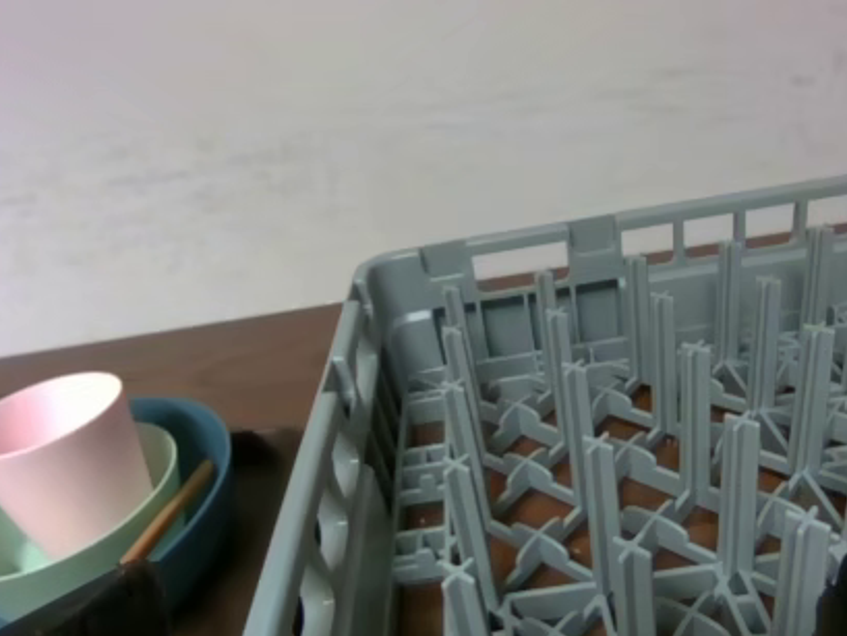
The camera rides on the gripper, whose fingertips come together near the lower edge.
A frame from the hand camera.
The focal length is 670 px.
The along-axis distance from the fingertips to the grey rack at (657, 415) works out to 26.6 centimeters.
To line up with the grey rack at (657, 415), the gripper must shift right.
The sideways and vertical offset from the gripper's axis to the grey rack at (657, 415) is 9.6 centimeters right and 11.1 centimeters down.
